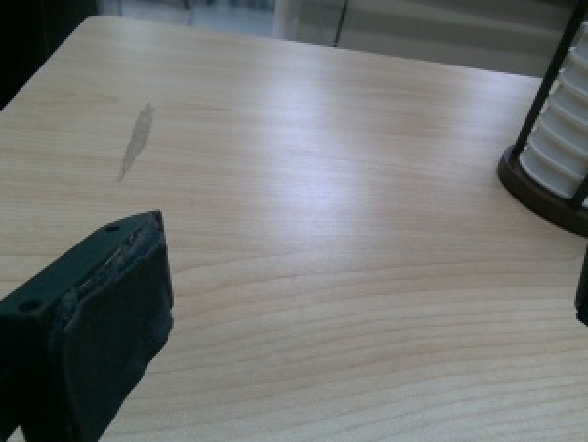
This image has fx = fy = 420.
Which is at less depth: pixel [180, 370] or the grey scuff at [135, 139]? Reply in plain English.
Pixel [180, 370].
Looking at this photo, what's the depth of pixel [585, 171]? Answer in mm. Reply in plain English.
That's 229 millimeters.
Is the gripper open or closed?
Open
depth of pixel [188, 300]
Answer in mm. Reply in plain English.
Estimated at 165 millimeters.
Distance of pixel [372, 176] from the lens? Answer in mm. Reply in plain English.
Close to 256 millimeters.
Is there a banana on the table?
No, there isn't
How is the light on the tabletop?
A soft, pale glare reflects off the middle of the tabletop.
